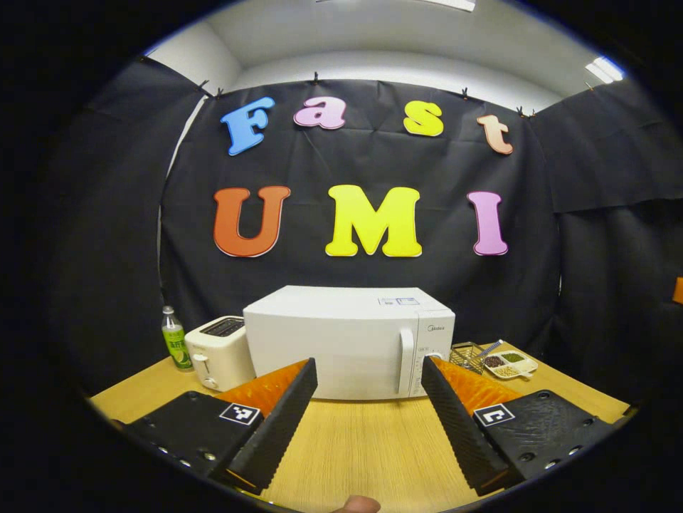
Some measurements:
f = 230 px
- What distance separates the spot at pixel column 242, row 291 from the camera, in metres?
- 0.756 metres
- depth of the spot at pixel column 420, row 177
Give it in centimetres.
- 73.7 centimetres
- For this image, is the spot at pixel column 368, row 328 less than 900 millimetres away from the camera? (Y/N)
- Y
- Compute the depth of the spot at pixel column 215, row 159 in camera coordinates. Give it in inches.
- 30.0 inches
